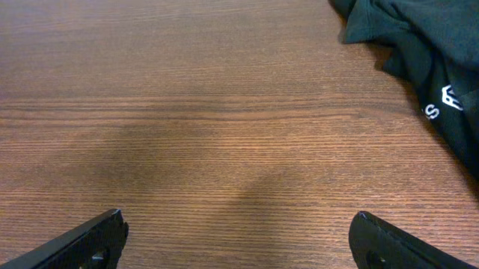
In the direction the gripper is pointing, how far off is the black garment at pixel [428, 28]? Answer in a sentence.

To be level with the black garment, the gripper must still advance 14.4 cm.

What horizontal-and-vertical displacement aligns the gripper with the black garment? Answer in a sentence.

Getting the TCP in line with the black garment takes 15.6 cm right and 6.8 cm up.

